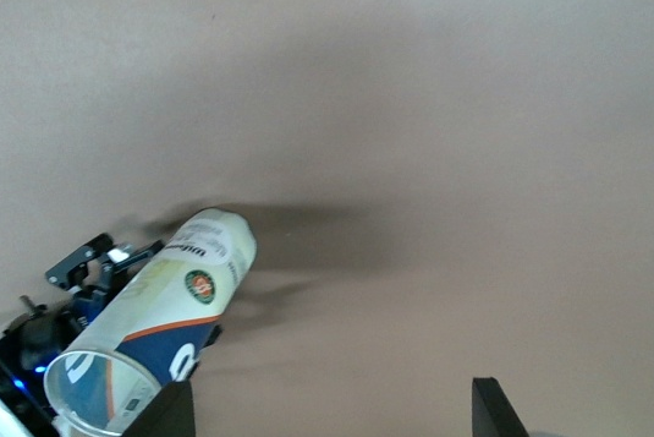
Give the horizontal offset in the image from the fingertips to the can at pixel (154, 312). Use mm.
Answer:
131 millimeters left
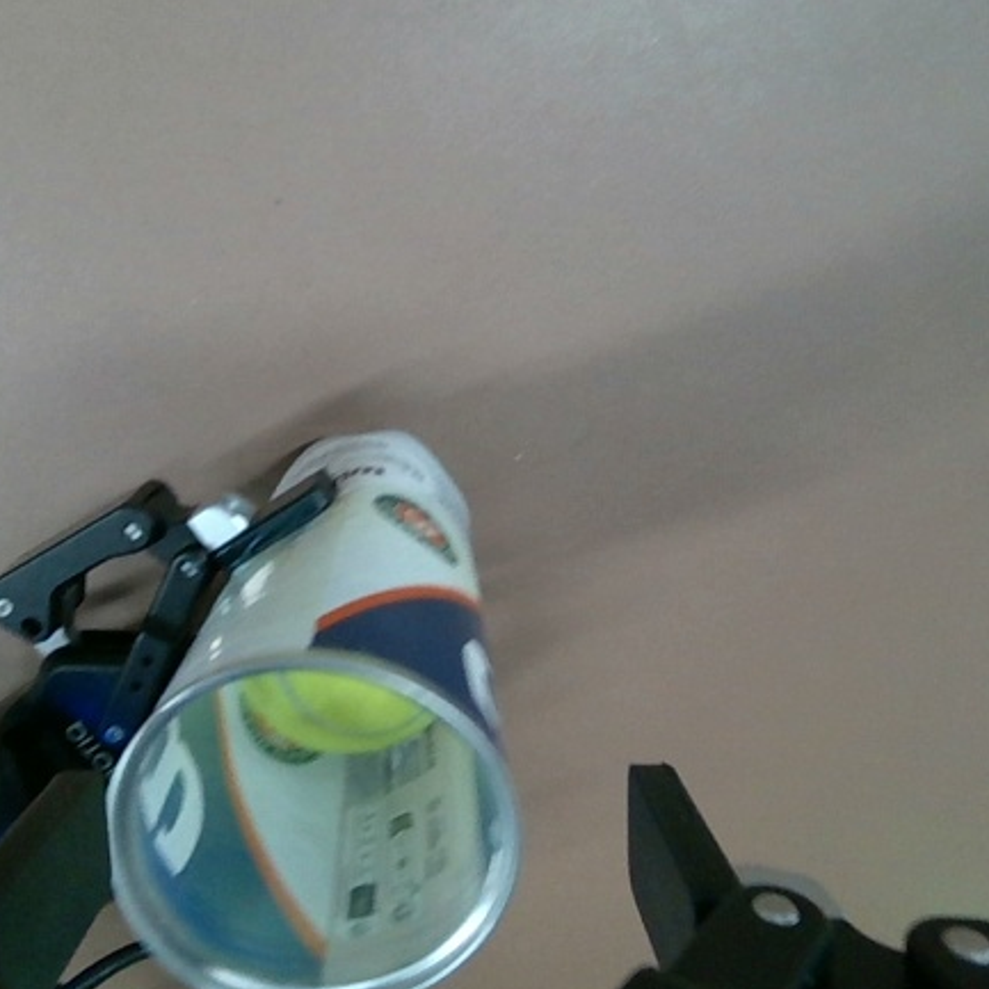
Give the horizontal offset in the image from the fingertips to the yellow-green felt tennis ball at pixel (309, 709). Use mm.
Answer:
21 millimeters left
